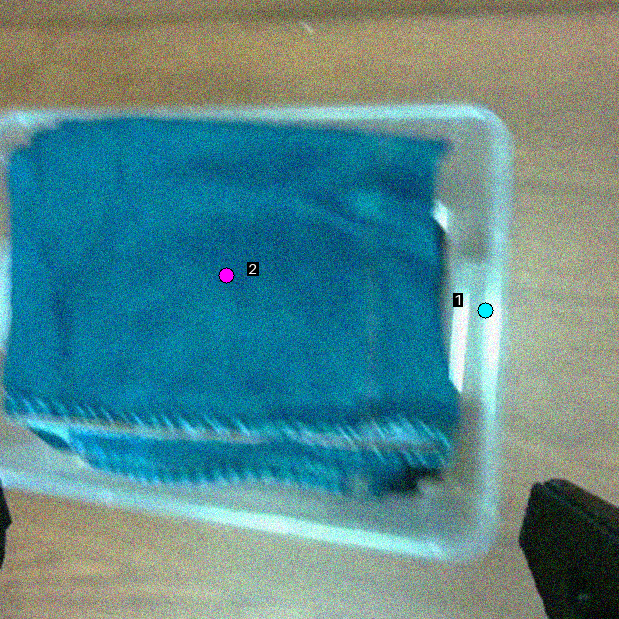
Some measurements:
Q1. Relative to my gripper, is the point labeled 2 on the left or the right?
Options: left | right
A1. left

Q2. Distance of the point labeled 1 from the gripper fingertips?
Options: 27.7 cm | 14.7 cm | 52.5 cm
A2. 27.7 cm

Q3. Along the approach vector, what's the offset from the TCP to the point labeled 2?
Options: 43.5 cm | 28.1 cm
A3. 28.1 cm

